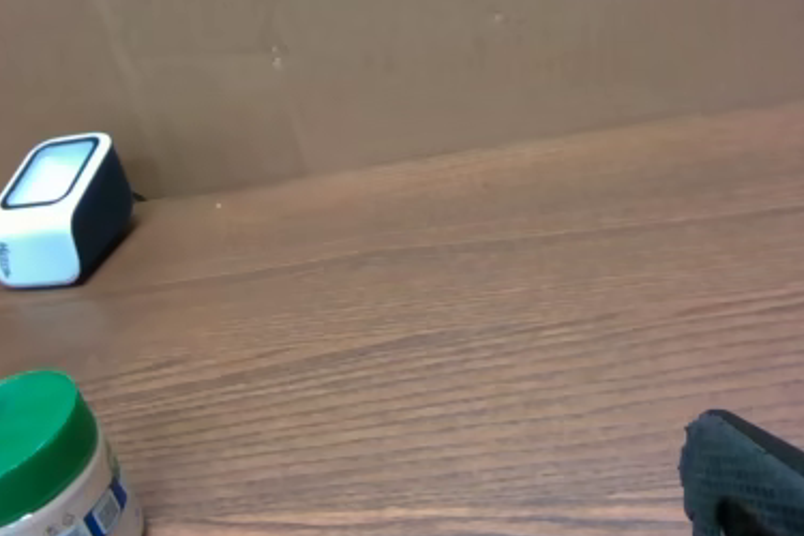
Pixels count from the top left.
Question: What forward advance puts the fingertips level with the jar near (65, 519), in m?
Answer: 0.123

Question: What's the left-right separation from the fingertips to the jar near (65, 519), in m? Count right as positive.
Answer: -0.115

